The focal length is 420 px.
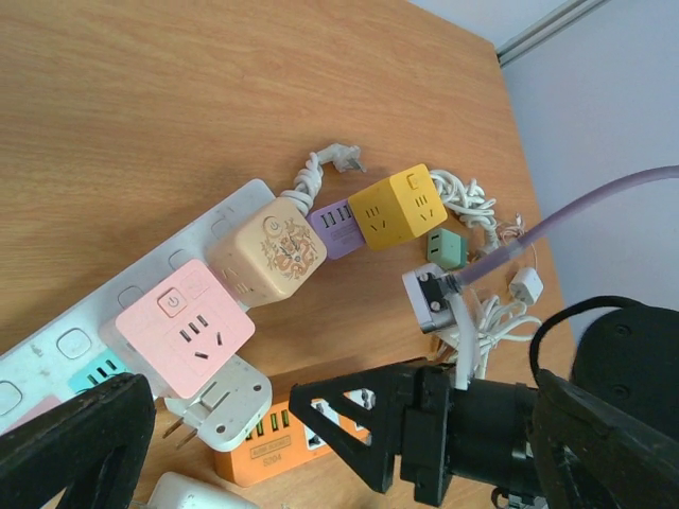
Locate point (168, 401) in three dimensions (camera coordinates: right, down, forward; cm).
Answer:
(-11.3, 10.1, 27.7)

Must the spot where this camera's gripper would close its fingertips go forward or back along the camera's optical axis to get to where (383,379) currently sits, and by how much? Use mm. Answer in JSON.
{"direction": "forward", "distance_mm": 135}

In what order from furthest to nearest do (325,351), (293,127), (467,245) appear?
1. (467,245)
2. (293,127)
3. (325,351)

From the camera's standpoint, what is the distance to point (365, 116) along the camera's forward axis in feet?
1.641

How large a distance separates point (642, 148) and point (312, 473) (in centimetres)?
67.8

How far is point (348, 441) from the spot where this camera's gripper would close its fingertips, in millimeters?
158

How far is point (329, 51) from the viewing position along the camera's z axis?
0.490 m

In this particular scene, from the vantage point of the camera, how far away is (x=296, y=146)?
424mm

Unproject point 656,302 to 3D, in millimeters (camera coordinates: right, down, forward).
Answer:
(497, 80, 639)

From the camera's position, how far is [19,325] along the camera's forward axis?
25.6 cm

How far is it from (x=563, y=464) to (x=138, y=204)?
1.040 ft

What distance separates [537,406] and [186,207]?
0.308 metres

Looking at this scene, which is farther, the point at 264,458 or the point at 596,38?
the point at 596,38

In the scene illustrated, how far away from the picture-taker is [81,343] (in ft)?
0.811

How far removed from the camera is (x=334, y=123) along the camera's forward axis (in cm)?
46.6

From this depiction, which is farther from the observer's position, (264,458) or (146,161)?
(146,161)

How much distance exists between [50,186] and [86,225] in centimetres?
3.5

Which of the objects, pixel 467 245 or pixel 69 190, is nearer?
pixel 69 190

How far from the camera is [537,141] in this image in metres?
0.768

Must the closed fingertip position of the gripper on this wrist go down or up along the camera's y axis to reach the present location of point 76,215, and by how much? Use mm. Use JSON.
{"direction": "up", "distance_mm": 59}

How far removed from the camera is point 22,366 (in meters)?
0.229

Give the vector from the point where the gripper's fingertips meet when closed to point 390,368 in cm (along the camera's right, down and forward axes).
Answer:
(3.0, 3.2, 13.8)

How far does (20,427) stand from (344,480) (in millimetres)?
352

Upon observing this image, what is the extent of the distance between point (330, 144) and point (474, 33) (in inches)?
18.44

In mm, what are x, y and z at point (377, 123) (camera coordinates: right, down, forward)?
(50, -158, 511)

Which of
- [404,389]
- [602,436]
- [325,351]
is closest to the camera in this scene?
[602,436]

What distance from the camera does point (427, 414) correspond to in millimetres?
214
